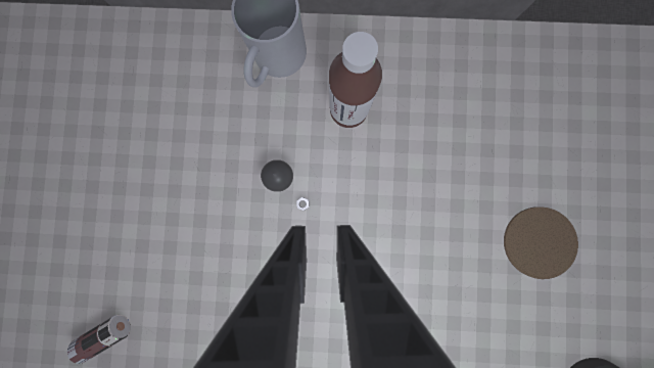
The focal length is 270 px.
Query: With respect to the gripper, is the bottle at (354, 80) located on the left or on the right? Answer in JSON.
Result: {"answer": "right"}
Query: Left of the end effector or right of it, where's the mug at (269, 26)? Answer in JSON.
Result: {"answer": "left"}
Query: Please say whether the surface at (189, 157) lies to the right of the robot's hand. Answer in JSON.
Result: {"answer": false}
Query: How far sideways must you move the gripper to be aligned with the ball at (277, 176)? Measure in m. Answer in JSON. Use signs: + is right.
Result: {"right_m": -0.054}
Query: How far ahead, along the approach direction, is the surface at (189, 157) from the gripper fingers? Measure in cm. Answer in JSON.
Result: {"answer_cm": 28.0}
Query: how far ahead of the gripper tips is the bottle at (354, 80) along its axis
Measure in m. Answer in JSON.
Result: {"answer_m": 0.175}
